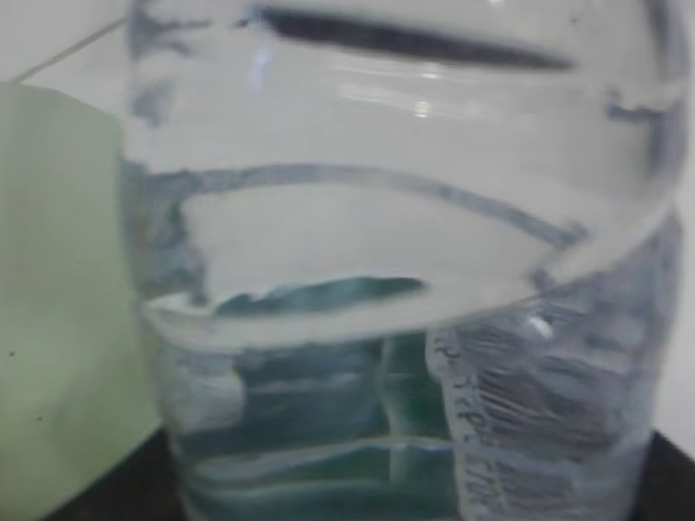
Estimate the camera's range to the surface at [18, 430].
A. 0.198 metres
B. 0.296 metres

A

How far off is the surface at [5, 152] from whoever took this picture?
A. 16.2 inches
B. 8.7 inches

B

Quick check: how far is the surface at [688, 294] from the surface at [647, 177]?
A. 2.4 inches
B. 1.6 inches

A

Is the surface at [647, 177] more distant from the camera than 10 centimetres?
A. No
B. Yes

B

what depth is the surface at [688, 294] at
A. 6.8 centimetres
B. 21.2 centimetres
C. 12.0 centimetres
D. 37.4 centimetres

B

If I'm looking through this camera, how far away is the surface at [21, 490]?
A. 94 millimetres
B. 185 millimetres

B

